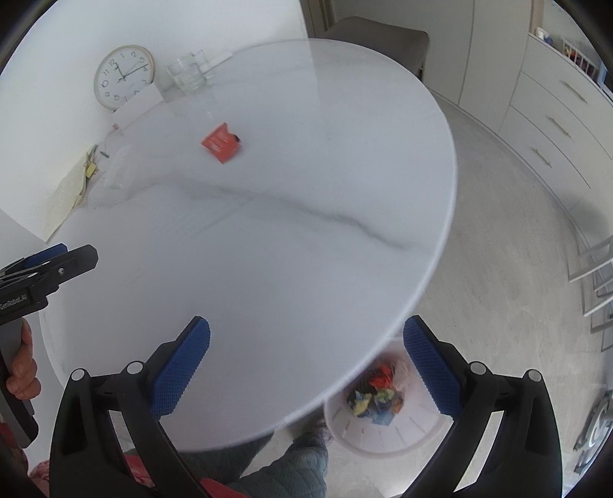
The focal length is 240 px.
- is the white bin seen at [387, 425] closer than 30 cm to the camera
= No
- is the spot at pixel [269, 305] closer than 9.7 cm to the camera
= No
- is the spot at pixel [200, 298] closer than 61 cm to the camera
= Yes
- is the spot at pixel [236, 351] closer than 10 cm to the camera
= No
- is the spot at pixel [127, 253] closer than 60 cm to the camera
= Yes
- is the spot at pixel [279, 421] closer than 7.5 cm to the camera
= No
